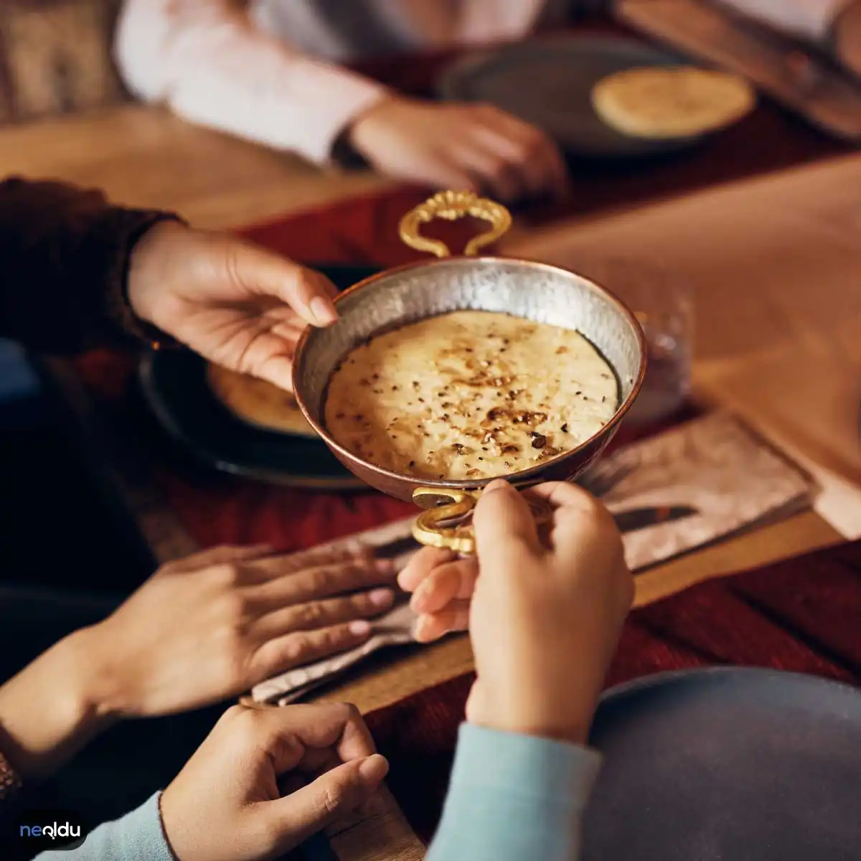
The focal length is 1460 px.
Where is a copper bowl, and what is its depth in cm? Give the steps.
Pixel: (455, 295)
Edge pixels: (306, 414), (608, 290)
Size in pixels = sqrt((608 - 306)**2 + (414 - 290)**2) = 326 px
Actual size ~ 17.0 cm
Depth = focal length * actual size / size in pixels = 1460 * 17.0 / 326 = 76.1 cm
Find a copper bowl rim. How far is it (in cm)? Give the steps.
Pixel: (509, 476)
Edge pixels: (300, 406), (644, 365)
Size in pixels = sqrt((644 - 300)**2 + (406 - 365)**2) = 346 px
Actual size ~ 15.8 cm
Depth = focal length * actual size / size in pixels = 1460 * 15.8 / 346 = 66.7 cm
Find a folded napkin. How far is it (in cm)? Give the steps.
Pixel: (643, 508)
Edge pixels: (251, 693), (780, 456)
Size in pixels = sqrt((780 - 251)**2 + (693 - 456)**2) = 580 px
Actual size ~ 32.1 cm
Depth = focal length * actual size / size in pixels = 1460 * 32.1 / 580 = 80.8 cm
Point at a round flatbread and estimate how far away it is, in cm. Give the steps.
Pixel: (671, 100)
Edge pixels: (593, 102), (755, 99)
Size in pixels = sqrt((755 - 593)**2 + (102 - 99)**2) = 162 px
Actual size ~ 12.5 cm
Depth = focal length * actual size / size in pixels = 1460 * 12.5 / 162 = 112.7 cm
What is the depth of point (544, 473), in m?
0.661
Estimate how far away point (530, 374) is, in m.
0.744
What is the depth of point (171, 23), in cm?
124.3
